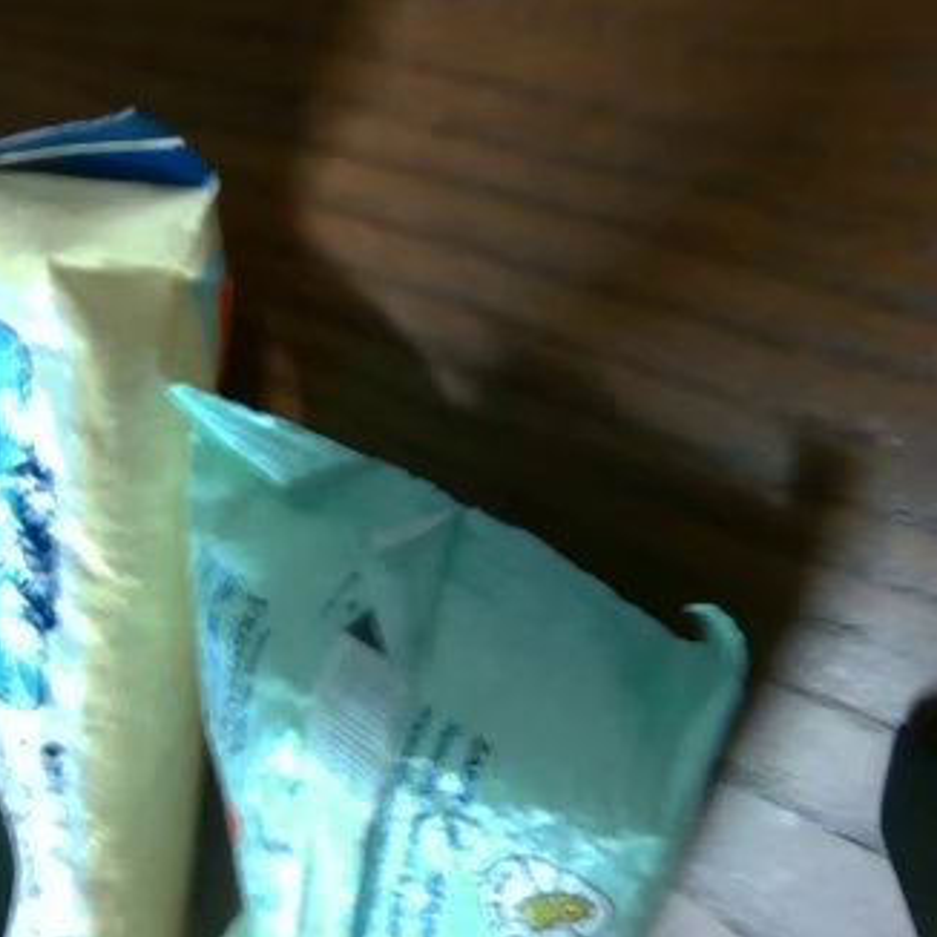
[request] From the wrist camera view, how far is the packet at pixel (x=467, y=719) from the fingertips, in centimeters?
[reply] 1.2
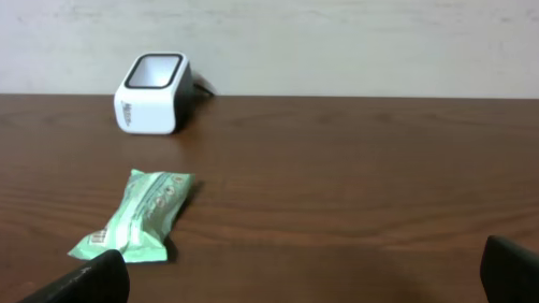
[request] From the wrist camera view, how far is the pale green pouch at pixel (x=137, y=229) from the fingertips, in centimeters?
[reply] 23.2
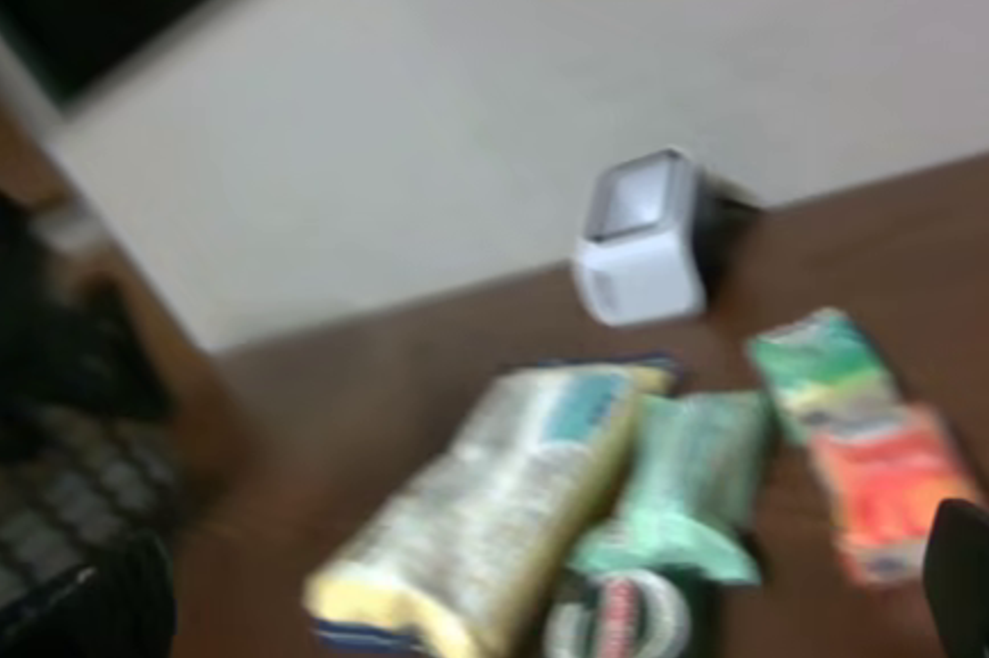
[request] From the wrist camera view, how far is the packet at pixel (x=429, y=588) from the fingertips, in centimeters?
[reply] 26.2
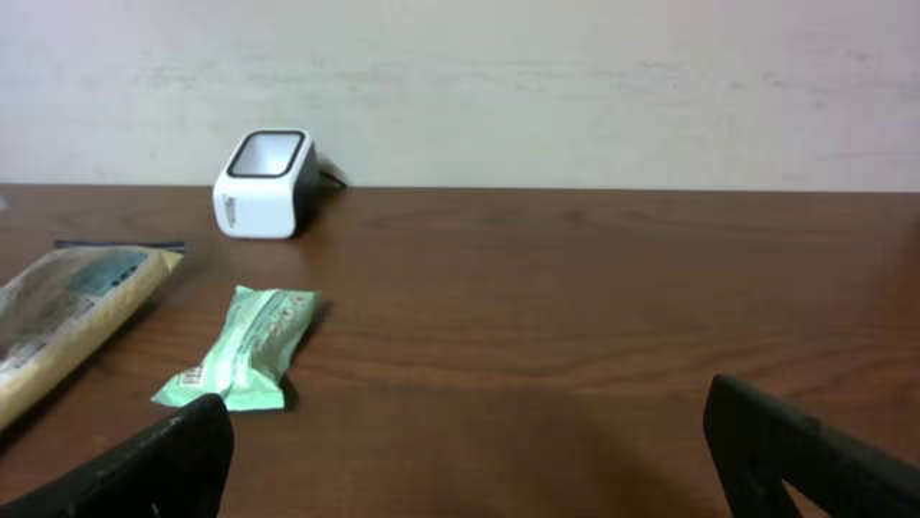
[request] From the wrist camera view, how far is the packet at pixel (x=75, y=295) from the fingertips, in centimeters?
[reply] 38.3
